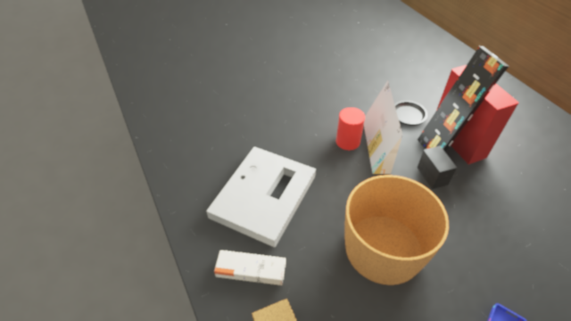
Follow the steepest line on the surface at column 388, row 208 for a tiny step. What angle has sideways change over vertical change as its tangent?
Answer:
8°
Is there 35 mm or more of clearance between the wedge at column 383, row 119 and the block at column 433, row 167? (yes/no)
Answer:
yes
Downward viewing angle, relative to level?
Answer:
49°
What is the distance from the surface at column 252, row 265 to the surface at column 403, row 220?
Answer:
263 mm
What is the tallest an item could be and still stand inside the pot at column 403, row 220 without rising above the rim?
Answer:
97 mm
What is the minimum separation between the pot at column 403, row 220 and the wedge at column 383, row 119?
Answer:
87 mm
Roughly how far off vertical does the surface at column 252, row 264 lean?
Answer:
90°
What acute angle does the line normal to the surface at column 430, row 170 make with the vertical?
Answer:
90°
